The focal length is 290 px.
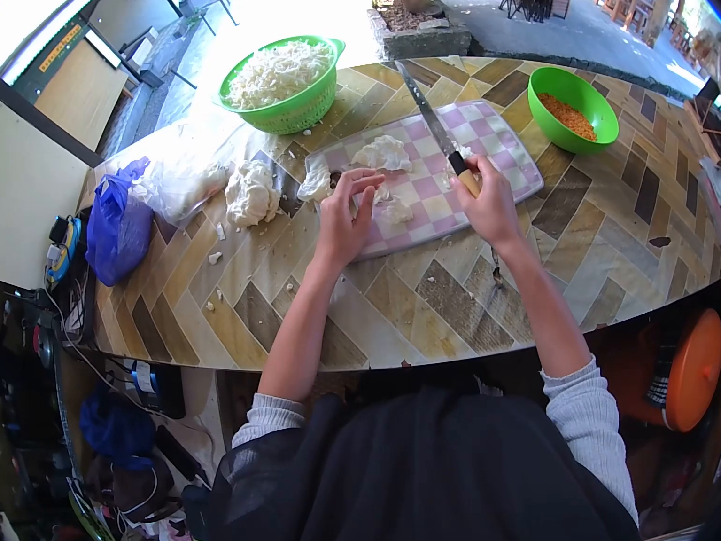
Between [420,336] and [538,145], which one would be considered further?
[538,145]

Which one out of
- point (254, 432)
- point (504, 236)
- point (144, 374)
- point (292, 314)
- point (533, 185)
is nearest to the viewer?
point (254, 432)

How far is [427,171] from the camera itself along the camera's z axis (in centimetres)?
42.1

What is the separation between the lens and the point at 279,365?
33.4 centimetres

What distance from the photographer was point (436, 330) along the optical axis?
14.70 inches

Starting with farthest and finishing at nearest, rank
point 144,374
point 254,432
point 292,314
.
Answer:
point 144,374 → point 292,314 → point 254,432

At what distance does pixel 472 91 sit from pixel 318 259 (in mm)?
450

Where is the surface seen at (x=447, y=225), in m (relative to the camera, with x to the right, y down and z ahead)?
(0.124, -0.063, 0.396)

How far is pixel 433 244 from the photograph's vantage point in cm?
40.2

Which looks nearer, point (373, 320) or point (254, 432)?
point (254, 432)

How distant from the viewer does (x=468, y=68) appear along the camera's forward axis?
0.482m

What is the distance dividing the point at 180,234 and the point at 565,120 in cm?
77.5

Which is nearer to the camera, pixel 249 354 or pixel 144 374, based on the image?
pixel 249 354

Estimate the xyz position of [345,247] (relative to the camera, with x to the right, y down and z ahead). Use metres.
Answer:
(-0.018, -0.028, 0.351)

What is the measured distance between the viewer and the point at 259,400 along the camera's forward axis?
0.322 m

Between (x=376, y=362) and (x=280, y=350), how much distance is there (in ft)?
0.418

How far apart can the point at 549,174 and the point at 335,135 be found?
386 mm

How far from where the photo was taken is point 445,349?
1.197ft

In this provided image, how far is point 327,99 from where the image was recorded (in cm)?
42.6

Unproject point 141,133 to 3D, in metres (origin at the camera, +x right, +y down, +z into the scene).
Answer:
(-3.950, -2.464, 3.678)

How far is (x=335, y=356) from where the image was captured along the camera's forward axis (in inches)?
15.12

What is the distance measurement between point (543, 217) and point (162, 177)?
0.618 m

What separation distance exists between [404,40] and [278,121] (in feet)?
6.137
